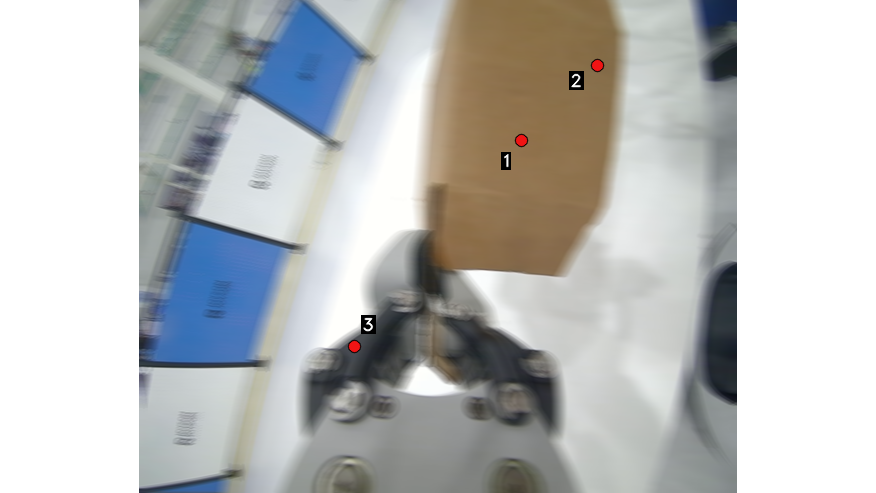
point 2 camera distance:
0.090 metres
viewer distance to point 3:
0.073 metres
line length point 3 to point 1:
0.101 metres
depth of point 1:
0.090 metres
